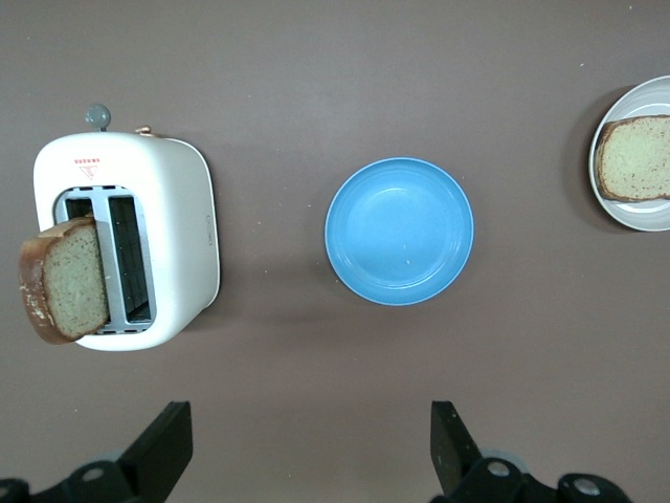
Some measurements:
- Measure how far the toaster located at column 142, row 182 is from the gripper's fingertips.
A: 315 mm B: 196 mm C: 122 mm D: 506 mm
- A
- How far is it from the fingertips to the blue plate located at column 399, row 220?
A: 415 mm B: 593 mm
- A
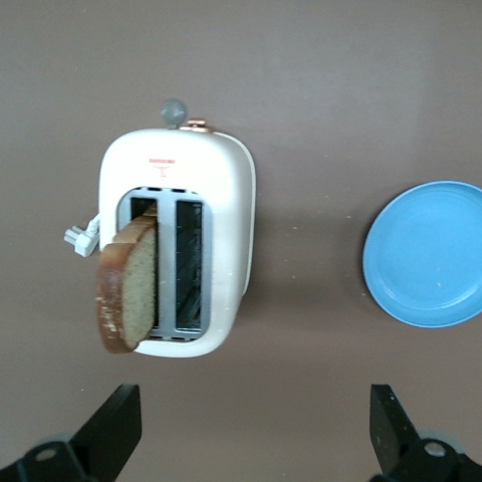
- Measure how far the bread slice located at column 125, row 298 is from the gripper's fingertips.
A: 181 mm B: 87 mm C: 125 mm
- A
- How far is it from the fingertips to the blue plate located at column 440, row 253?
A: 829 mm B: 424 mm
- B
